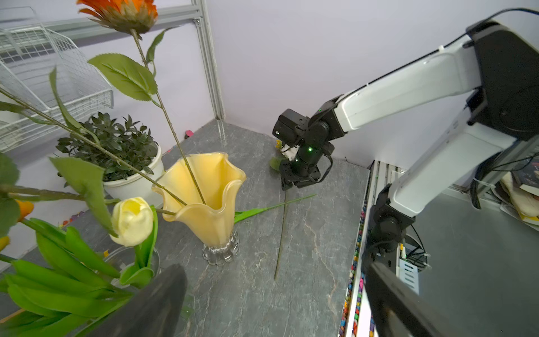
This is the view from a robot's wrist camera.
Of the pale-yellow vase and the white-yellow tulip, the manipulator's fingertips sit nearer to the white-yellow tulip.
